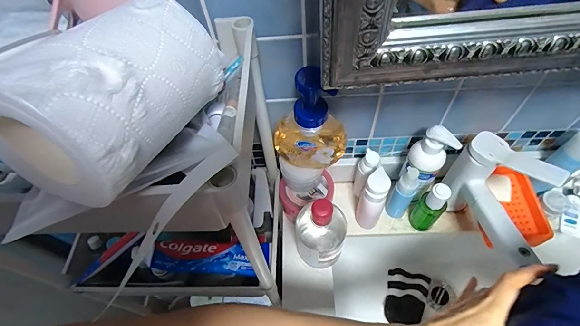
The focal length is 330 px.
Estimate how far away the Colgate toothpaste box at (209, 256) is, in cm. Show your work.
Opposite edges: (151, 256), (269, 256)
True size ≈ 16.8 cm
Size in pixels = 269 - 151 = 118 px
Distance from the camera = focal length · true size / size in pixels = 330 · 16.8 / 118 = 47.0 cm
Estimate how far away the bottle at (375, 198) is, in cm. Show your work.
Opposite edges: (382, 167), (363, 228)
True size ≈ 10.3 cm
Size in pixels = √((382 - 363)² + (228 - 167)²) = 64 px
Distance from the camera = focal length · true size / size in pixels = 330 · 10.3 / 64 = 53.1 cm
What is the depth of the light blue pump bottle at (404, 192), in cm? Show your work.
Opposite edges: (416, 169), (390, 216)
True size ≈ 8.7 cm
Size in pixels = √((416 - 390)² + (216 - 169)²) = 54 px
Distance from the camera = focal length · true size / size in pixels = 330 · 8.7 / 54 = 53.2 cm
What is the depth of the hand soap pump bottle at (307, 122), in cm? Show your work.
Opposite edges: (294, 76), (321, 182)
True size ≈ 15.0 cm
Size in pixels = √((321 - 294)² + (182 - 76)²) = 109 px
Distance from the camera = focal length · true size / size in pixels = 330 · 15.0 / 109 = 45.4 cm
